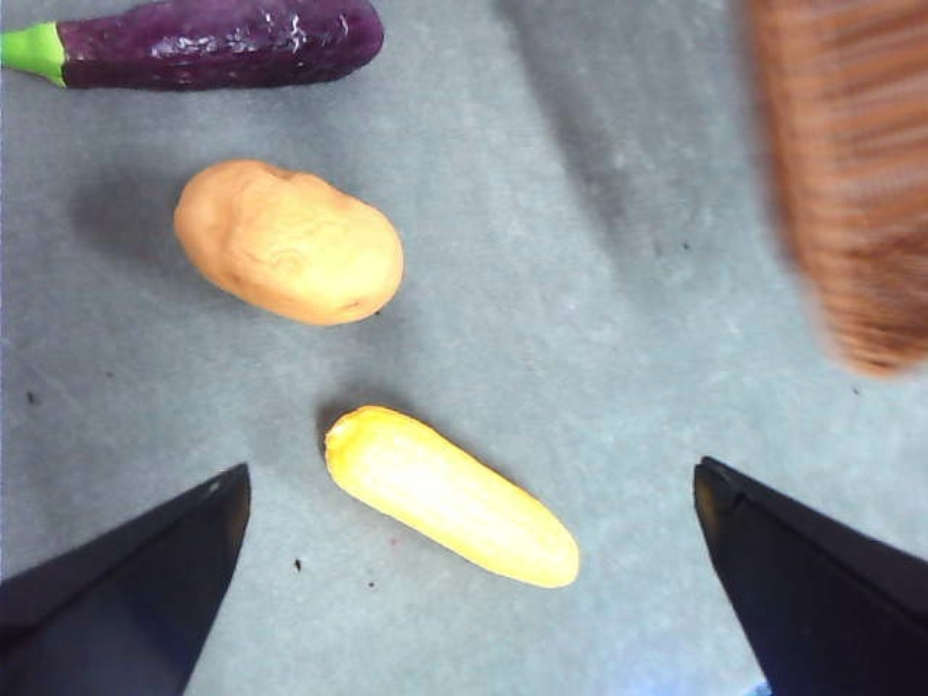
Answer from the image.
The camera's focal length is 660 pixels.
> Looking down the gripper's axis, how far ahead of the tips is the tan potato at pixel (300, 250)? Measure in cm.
14.5 centimetres along the approach axis.
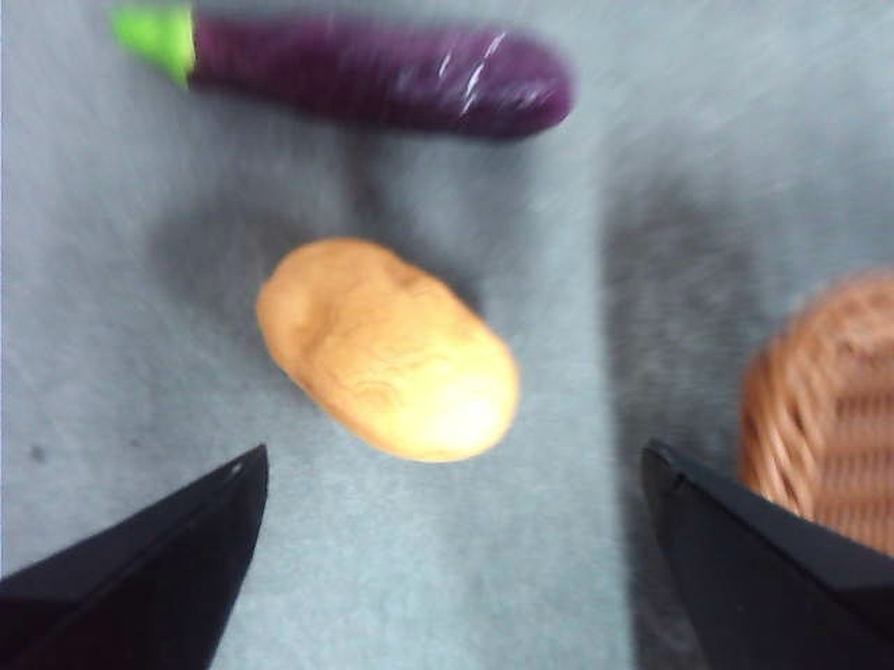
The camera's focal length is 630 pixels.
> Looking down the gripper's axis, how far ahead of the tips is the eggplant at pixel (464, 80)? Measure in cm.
15.5 centimetres along the approach axis.
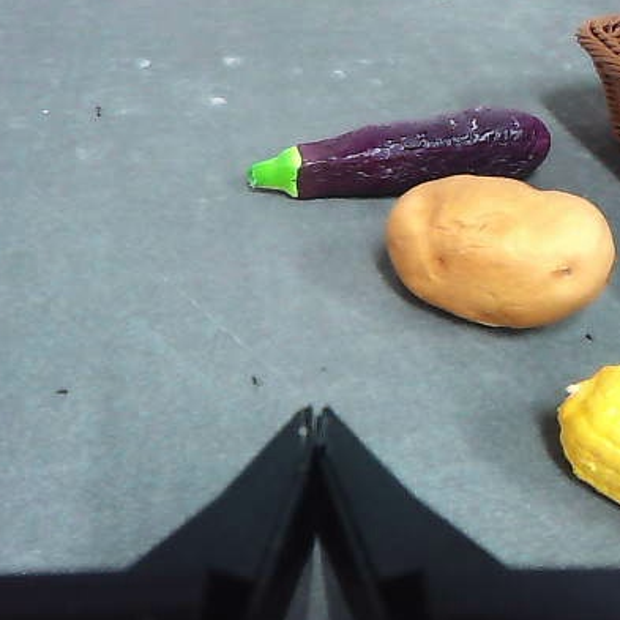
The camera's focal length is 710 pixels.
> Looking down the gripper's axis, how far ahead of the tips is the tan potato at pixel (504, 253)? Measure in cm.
15.1 centimetres along the approach axis.
